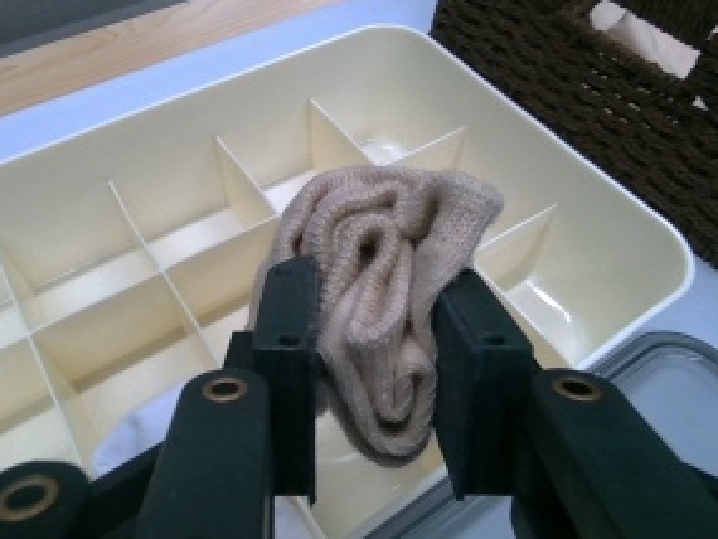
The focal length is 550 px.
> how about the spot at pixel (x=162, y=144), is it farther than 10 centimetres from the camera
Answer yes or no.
yes
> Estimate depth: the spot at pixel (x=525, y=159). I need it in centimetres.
26.8 centimetres
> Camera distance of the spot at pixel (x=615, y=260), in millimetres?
250 millimetres
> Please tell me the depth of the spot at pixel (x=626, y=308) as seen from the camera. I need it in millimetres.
248 millimetres
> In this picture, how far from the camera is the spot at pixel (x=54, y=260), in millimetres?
259 millimetres
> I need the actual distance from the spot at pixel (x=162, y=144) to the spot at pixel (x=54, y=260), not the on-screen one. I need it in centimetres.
8.0 centimetres
